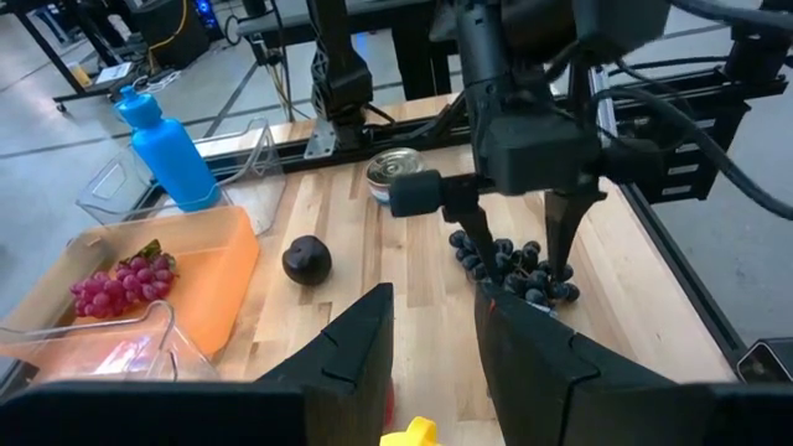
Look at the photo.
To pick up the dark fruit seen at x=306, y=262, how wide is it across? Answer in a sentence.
Measured across, the dark fruit seen at x=306, y=262 comes to 57 millimetres.

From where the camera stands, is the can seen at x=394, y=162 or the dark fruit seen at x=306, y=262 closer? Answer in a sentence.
When the can seen at x=394, y=162 and the dark fruit seen at x=306, y=262 are compared by distance to the camera, the closer is the dark fruit.

